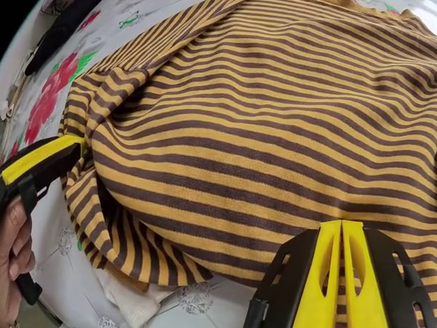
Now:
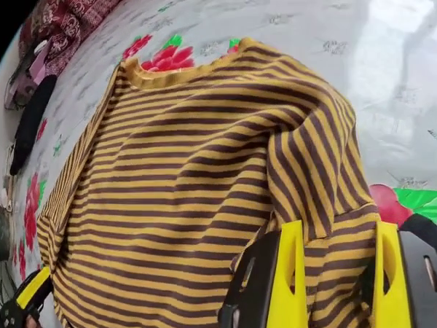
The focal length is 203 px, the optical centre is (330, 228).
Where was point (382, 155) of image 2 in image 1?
out of view
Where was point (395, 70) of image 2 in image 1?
out of view
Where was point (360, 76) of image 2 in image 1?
out of view
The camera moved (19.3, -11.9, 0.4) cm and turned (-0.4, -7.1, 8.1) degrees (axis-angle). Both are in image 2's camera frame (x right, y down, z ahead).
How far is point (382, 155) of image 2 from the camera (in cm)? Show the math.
Same point in image 1: out of view, so can't triangulate
Estimated depth ≈ 19.3 cm
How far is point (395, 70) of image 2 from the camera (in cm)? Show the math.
Same point in image 1: out of view, so can't triangulate
Estimated depth ≈ 20.7 cm
